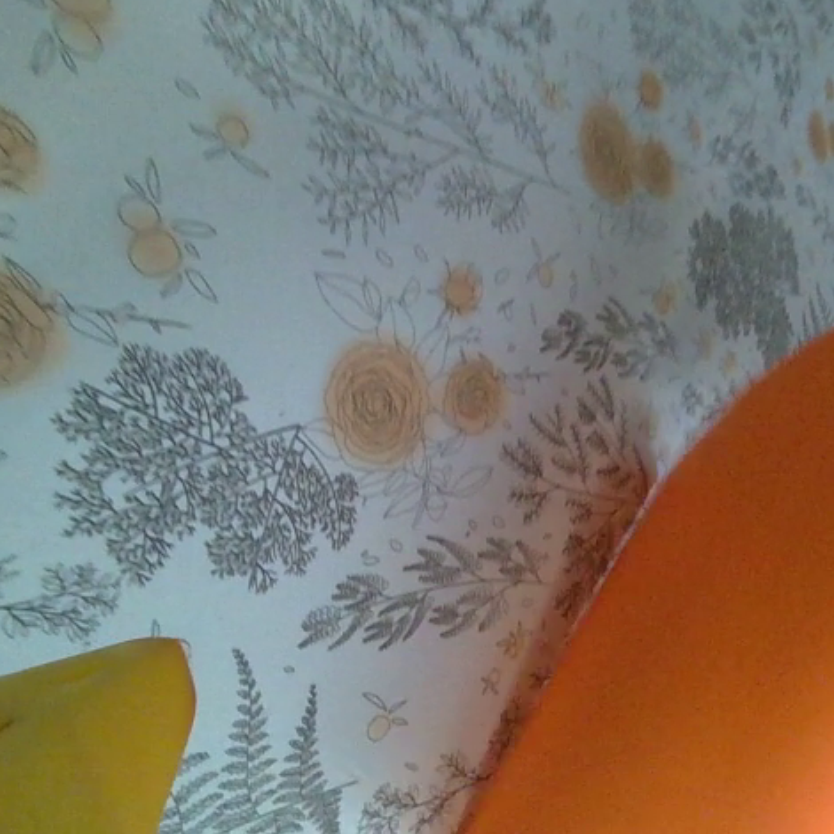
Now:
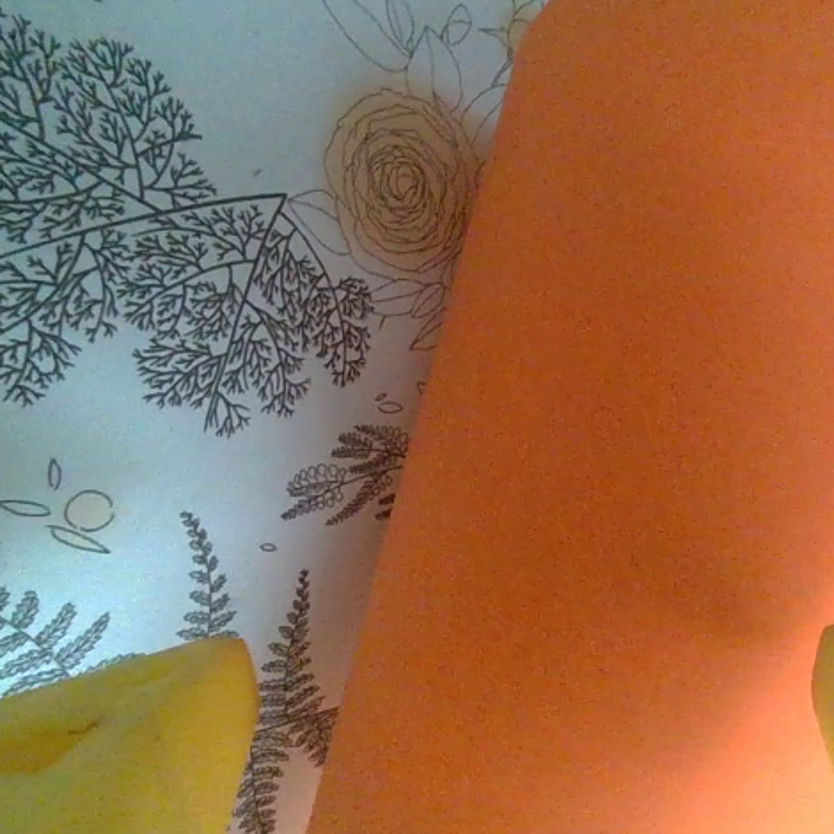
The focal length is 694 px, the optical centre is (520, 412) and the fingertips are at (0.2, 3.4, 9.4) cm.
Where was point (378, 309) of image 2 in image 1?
[361, 493]
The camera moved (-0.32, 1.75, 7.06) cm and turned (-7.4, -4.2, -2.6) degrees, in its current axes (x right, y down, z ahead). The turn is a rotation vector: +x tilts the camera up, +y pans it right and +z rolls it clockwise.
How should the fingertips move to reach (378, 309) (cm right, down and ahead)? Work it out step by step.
In image 1: (361, 493)
Lens distortion: small
Corrected for the turn = (361, 493) rotated by (7.4, 4.2, 2.6) degrees = (413, 396)
Disparity in y = 396 - 309 = 87 px
Pixels from centre = 396 - 412 = -16 px
Depth = (focal length × move down - pixels from centre × move ahead) / disparity = (694 × 1.75 - (-16) × 7.06) / 87 = (1214.5 - (-112.96)) / 87 = 1327.46 / 87 = 15.3 cm
Right of the camera = (x - centre x) × depth / focal length = (378 - 520) × 15.3 / 694 = -3.1 cm
Down from the camera = (y - centre y) × depth / focal length = (309 - 412) × 15.3 / 694 = -2.3 cm
Offset = (right, down, depth) - fingertips = (-3.1, -2.3, 15.3) - (0.2, 3.4, 9.4) = (-3.3, -5.7, 5.9) cm
Would the fingertips close on that exact spot? no
